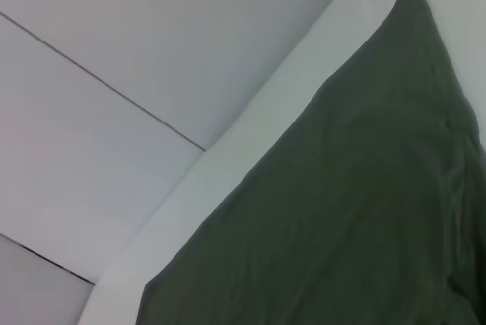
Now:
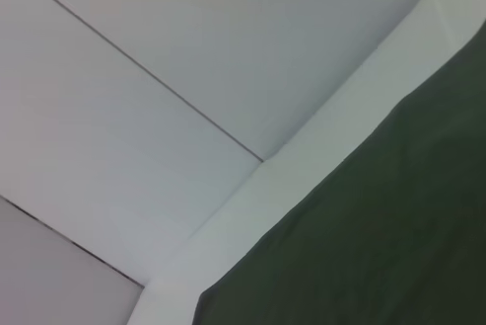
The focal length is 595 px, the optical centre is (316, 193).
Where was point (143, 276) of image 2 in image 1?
[93, 273]
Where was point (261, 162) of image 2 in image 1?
[203, 151]
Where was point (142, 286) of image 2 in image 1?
[92, 284]
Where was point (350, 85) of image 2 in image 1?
[284, 70]
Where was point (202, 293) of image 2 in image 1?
[148, 282]
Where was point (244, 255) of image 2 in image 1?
[187, 242]
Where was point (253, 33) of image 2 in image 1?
[185, 22]
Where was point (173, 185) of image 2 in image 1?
[116, 179]
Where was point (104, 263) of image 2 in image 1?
[52, 262]
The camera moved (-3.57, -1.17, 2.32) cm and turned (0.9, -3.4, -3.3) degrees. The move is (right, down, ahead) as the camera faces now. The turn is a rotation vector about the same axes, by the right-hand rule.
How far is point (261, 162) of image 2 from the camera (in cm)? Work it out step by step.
Same point in image 1: (203, 151)
Lens distortion: small
Corrected for the turn = (203, 151) rotated by (-0.9, 3.4, 3.3) degrees = (242, 155)
Shift in x = 242 - 261 = -19 px
Pixels from centre = 242 - 316 = -74 px
Depth = (focal length * move right - pixels from centre * move ahead) / shift = (595 * (-3.57) - (-74) * 2.32) / (-19) = (-2124.15 - (-171.68)) / (-19) = -1952.47 / (-19) = 102.8 cm
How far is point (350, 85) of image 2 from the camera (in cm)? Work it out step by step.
Same point in image 1: (284, 70)
Lens distortion: small
Corrected for the turn = (284, 70) rotated by (-0.9, 3.4, 3.3) degrees = (326, 79)
Shift in x = 326 - 350 = -24 px
Pixels from centre = 326 - 316 = 10 px
Depth = (focal length * move right - pixels from centre * move ahead) / shift = (595 * (-3.57) - 10 * 2.32) / (-24) = (-2124.15 - 23.2) / (-24) = -2147.35 / (-24) = 89.5 cm
